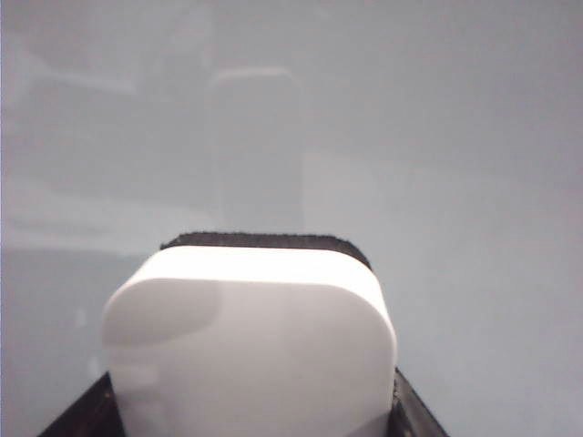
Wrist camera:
Prompt: Guess how far point (381, 367) is from the lens.
Response: 8.5 cm

Prompt: Would you say the whiteboard eraser located at (250, 346) lies more than 3 cm from where the camera is? (Y/N)
Response: Y

Prompt: Report the depth value at point (284, 337).
Response: 8.3 cm

Prompt: How far away from the viewer does point (357, 390) sit?
Response: 8.6 cm

Prompt: What depth does the camera see point (124, 421) at?
Response: 8.3 cm

Prompt: Using depth, how far is the whiteboard eraser located at (250, 346) from point (339, 399)?
Response: 2.2 cm

Prompt: Checking: how far is point (302, 404) from my camera right now?
Response: 9.0 cm

Prompt: Compute the norm of the vector from point (381, 367) to point (121, 374).
Response: 5.4 cm

